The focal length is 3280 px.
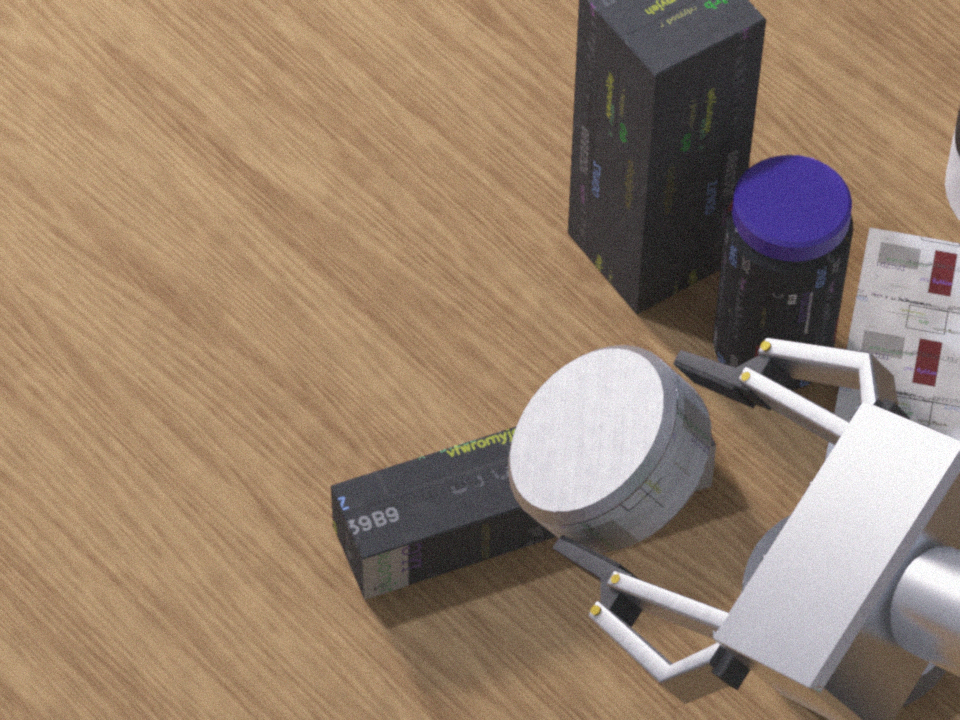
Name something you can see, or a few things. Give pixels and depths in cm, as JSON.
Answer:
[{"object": "jar", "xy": [783, 259], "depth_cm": 159.2}, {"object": "can", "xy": [610, 449], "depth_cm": 135.3}]

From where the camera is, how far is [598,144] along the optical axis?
65.06 inches

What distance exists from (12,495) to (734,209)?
38.8 cm

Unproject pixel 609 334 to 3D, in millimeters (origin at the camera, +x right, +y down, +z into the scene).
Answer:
(67, -13, 1707)

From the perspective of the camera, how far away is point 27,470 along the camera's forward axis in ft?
5.43

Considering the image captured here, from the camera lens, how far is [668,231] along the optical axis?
5.477 ft

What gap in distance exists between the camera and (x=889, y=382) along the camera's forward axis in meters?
1.31

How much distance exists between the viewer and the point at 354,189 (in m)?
1.76

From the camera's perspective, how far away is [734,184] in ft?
5.49

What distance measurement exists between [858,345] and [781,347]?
1.202 feet

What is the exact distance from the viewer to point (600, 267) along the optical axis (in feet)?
5.66

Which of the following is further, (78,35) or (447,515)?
(78,35)

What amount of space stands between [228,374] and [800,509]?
49.9 centimetres

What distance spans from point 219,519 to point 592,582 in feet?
0.62

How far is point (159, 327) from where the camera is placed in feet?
5.60

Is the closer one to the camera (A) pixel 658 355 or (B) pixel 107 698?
(B) pixel 107 698

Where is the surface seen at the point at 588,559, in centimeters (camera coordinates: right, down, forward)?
(4.4, 8.2, 134.2)

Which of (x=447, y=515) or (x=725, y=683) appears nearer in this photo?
(x=725, y=683)
